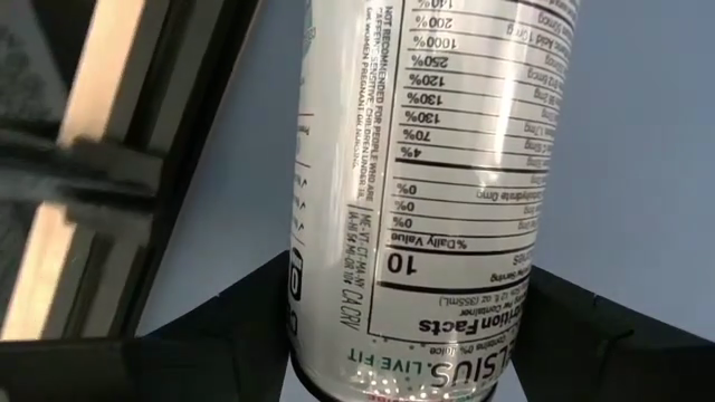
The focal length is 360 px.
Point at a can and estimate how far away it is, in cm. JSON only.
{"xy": [432, 78], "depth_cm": 5.9}
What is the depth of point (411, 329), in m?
0.07
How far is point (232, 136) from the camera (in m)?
0.12
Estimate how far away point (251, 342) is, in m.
0.07
